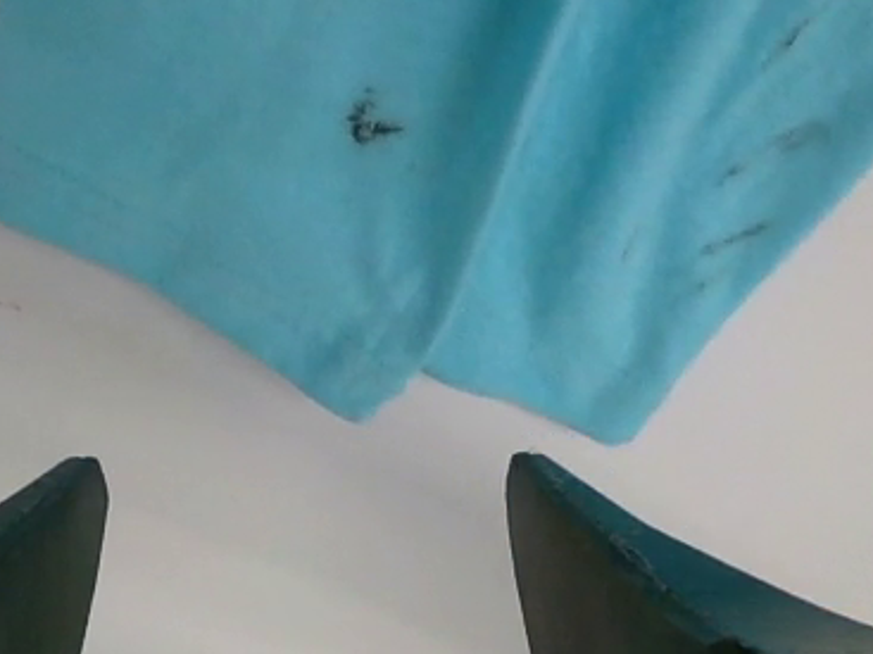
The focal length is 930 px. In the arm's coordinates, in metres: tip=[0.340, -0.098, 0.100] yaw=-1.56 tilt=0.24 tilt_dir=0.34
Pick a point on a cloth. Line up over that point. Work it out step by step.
Cloth: at (465, 86)
Going straight down, the gripper lands at: (332, 222)
Offset right in the picture ≈ 0.027 m
Offset up in the picture ≈ 0.033 m
Picture right, in the arm's axes = (cos(yaw), sin(yaw)) = (cos(-1.56), sin(-1.56)) = (0.011, -1.000)
Picture up, in the arm's axes = (-sin(yaw), cos(yaw)) = (1.000, 0.011)
Move = offset right × picture right + offset up × picture up = 0.027 × (0.011, -1.000) + 0.033 × (1.000, 0.011) = (0.033, -0.027) m
Target = tip + move = (0.340, -0.098) + (0.033, -0.027) = (0.373, -0.125) m
Length of the move = √(0.033² + (-0.027)²) = 0.043 m
Already lined up (within 0.02 m)? 0.043 ≥ 0.02, so no
